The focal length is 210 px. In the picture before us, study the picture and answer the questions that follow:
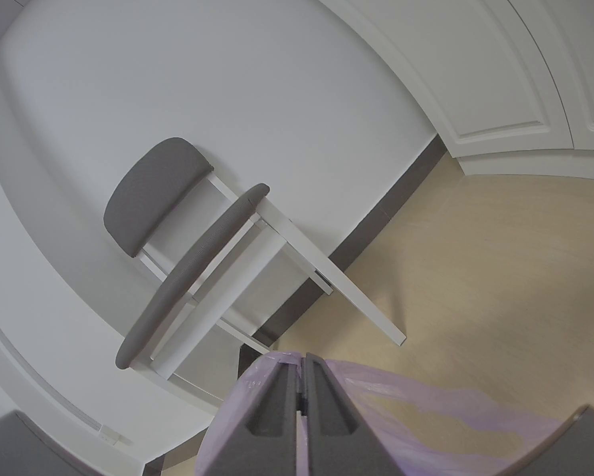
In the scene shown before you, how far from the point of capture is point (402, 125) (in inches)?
29.50

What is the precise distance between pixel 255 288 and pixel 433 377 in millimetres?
614

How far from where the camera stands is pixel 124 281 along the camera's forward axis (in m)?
0.549

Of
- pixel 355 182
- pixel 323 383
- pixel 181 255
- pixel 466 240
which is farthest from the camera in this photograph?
pixel 355 182

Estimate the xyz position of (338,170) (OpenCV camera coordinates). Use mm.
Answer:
(149, -245, 726)

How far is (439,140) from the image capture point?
790mm

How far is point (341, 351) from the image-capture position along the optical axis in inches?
20.12

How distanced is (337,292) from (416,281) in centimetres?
30.0

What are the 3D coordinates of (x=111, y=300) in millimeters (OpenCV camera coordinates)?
(-532, 172, 453)

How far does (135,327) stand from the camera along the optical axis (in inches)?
9.36

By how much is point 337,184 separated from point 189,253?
59.9cm

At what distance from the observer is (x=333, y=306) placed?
683mm

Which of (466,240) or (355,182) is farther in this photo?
(355,182)

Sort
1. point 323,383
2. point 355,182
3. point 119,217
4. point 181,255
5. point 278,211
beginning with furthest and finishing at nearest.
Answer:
point 355,182, point 181,255, point 119,217, point 278,211, point 323,383

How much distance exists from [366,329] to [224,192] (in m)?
0.575

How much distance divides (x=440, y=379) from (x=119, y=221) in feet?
2.920

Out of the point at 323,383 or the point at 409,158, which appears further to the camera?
the point at 409,158

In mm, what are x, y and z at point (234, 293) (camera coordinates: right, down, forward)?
(-92, 81, 292)

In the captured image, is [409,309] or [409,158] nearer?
[409,309]

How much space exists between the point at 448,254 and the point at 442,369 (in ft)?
0.962

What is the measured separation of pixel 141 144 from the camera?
56.0 centimetres

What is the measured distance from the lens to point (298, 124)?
2.193 feet

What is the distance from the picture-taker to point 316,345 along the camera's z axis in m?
0.597
